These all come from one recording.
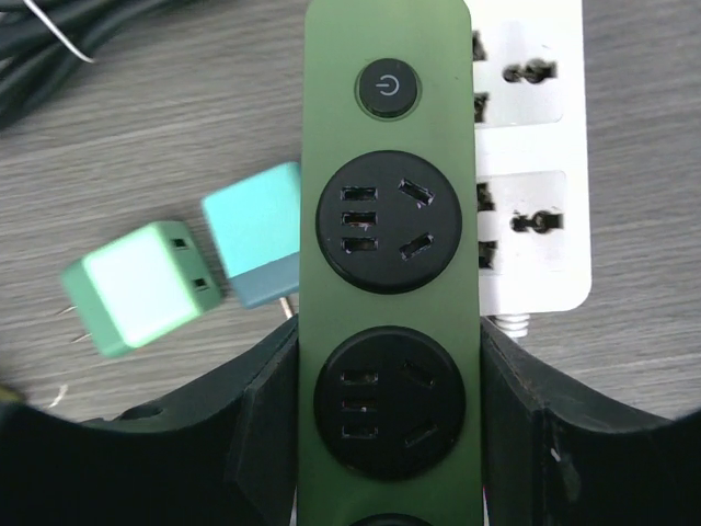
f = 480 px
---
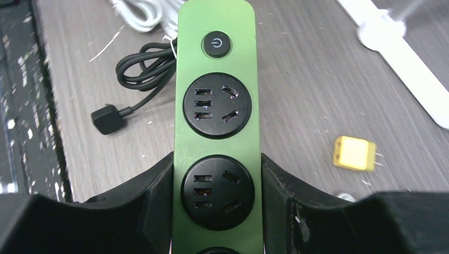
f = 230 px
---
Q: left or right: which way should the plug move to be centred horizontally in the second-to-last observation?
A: right
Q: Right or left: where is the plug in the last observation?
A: left
